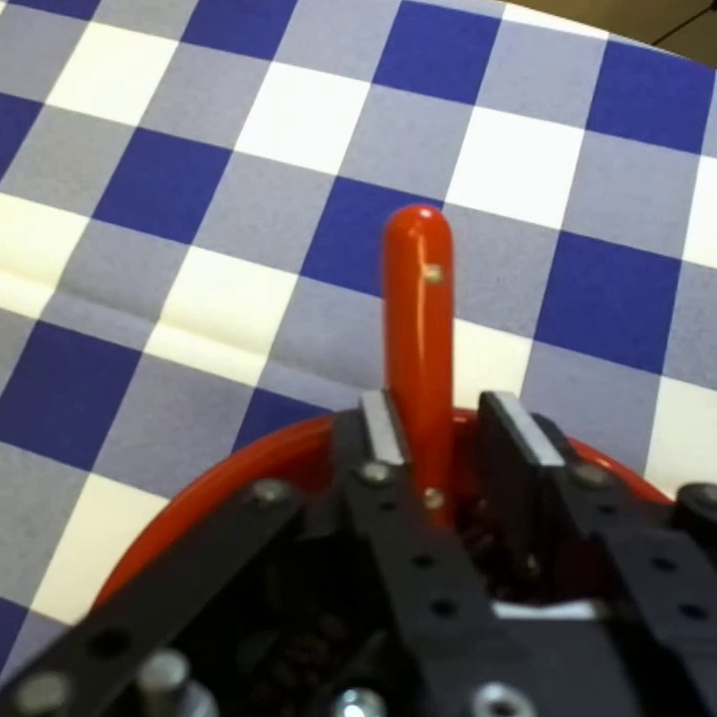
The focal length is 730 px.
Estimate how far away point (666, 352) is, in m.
0.234
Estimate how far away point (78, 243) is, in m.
0.268
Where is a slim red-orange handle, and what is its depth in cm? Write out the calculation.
Location: (417, 232)
Opposite edges: (384, 364), (451, 364)
Span in the image = 451 - 384 = 67 px
Physical span ~ 1.5 cm
Distance = focal length * physical span / span in the image = 730 * 1.5 / 67 = 16.3 cm
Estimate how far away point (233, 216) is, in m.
0.267
